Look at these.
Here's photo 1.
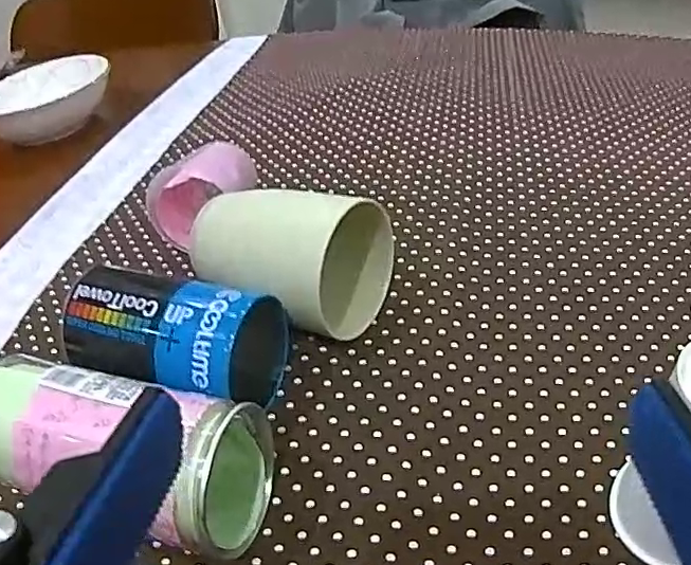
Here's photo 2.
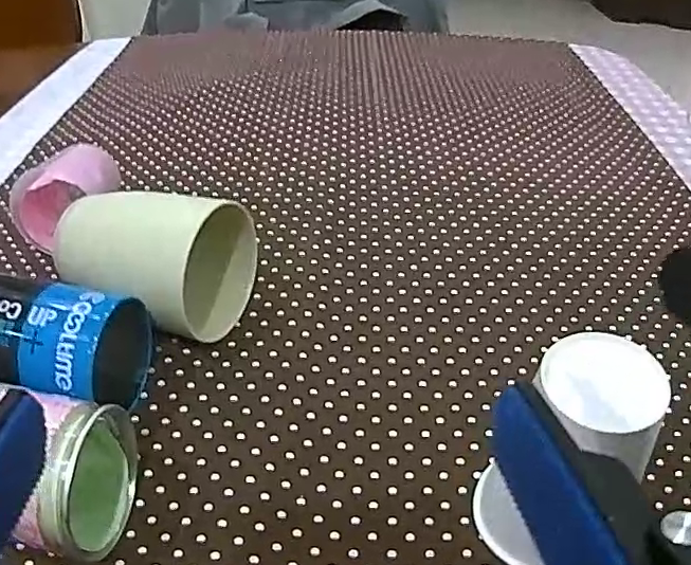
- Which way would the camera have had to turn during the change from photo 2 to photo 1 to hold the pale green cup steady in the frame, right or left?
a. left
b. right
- b. right
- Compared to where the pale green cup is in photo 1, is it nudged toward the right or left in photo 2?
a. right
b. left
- b. left
